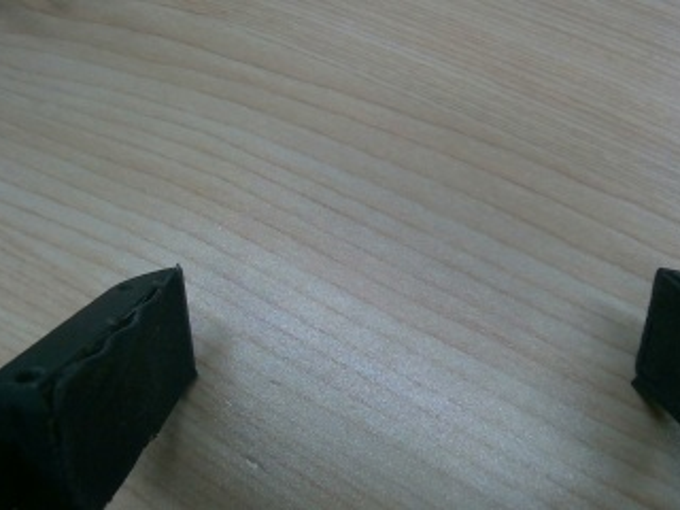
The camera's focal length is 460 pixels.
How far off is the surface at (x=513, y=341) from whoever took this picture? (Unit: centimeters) 9.6 cm.
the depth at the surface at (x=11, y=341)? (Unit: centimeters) 10.4 cm.
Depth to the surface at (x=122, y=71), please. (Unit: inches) 5.5 in.
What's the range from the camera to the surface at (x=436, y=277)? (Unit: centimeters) 10.4 cm.
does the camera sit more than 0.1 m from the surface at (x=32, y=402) Nope.
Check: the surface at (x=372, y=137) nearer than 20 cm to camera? Yep.
